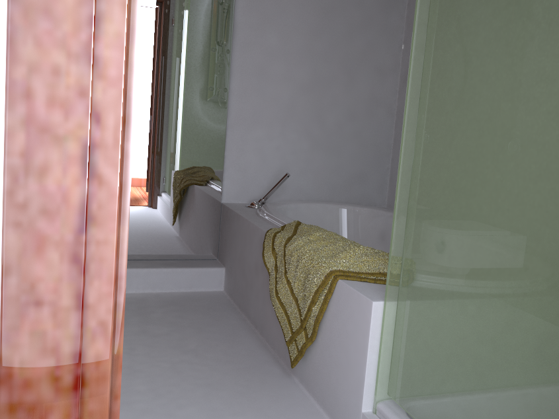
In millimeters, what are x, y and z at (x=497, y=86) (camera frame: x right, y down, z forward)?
(473, -267, 1257)

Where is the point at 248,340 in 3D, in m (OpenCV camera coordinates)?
(-0.13, 0.55, 2.49)

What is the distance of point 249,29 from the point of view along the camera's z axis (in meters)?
3.16

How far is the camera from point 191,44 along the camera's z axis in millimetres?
3056

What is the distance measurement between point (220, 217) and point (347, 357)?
1649 mm

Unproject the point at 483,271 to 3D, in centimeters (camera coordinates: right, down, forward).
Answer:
(45, 14, 129)

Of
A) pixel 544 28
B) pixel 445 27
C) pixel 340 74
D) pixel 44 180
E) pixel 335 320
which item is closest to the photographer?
pixel 44 180

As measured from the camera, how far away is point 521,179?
1.19 meters

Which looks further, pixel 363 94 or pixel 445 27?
pixel 363 94

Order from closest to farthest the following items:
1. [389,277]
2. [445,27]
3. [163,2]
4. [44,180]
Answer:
[44,180] → [445,27] → [389,277] → [163,2]

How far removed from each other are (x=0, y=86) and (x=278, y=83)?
289cm

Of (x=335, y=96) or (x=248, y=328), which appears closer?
(x=248, y=328)

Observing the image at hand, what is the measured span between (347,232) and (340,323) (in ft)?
5.00

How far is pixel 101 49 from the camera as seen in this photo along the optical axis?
1.41ft

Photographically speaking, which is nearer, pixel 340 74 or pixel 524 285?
pixel 524 285

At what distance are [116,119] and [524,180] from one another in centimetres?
96

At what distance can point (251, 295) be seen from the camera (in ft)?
8.87

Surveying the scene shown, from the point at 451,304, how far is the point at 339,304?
0.49m

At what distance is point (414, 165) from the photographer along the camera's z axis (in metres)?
1.56

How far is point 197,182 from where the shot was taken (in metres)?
3.19

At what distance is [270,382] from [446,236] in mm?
983

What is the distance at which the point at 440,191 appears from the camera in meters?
1.44

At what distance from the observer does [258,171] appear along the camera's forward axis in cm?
332
